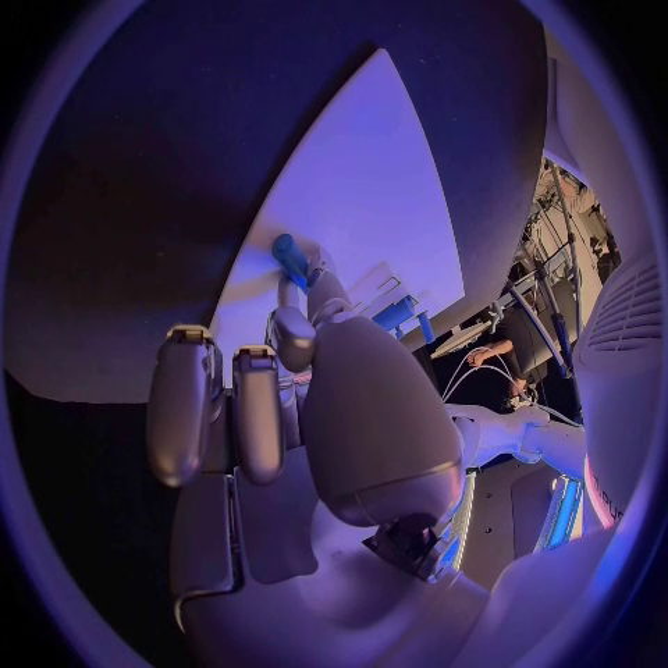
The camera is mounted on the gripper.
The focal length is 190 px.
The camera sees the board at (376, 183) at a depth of 3.6 inches.
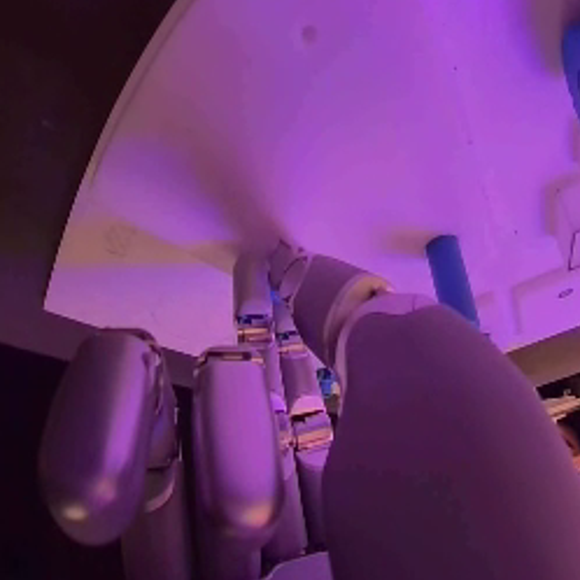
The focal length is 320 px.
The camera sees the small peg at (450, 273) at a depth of 5.2 inches.
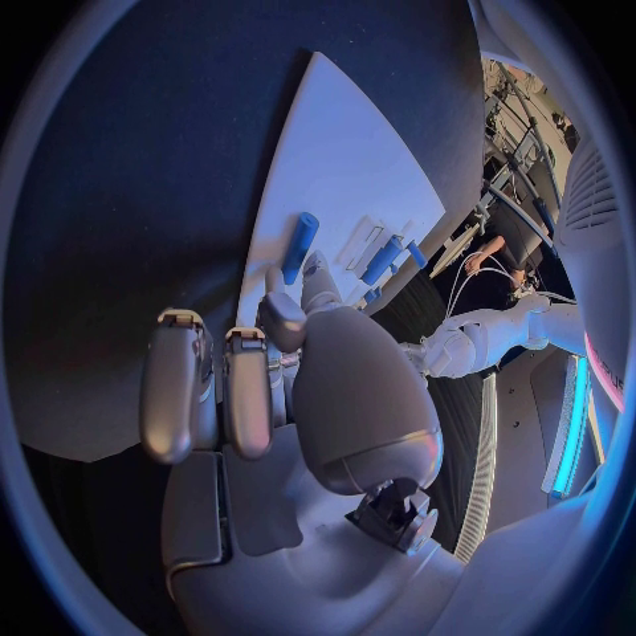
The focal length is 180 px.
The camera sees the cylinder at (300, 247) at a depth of 4.7 inches.
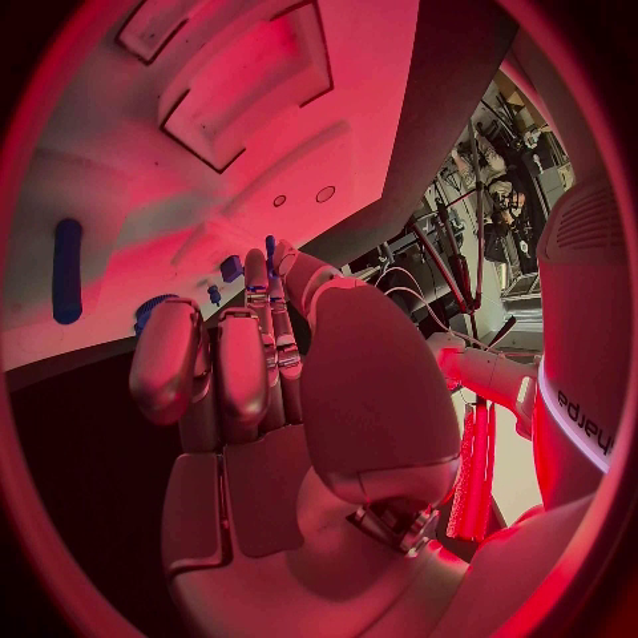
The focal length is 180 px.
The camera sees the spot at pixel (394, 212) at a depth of 13.7 inches.
